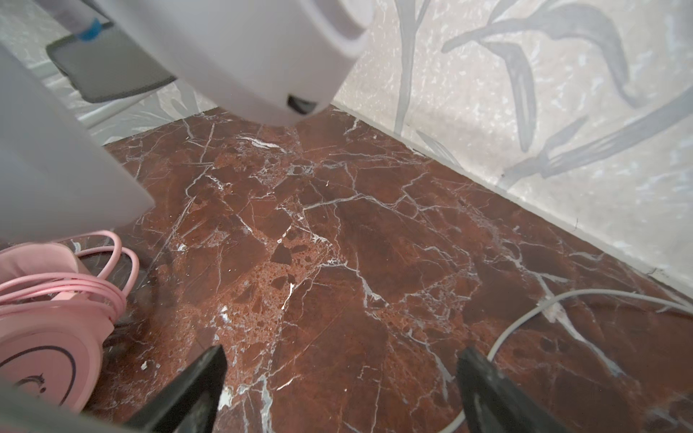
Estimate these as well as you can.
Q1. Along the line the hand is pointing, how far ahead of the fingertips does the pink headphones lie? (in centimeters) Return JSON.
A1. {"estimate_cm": 7.3}

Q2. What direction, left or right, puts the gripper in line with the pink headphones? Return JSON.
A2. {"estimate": "left"}

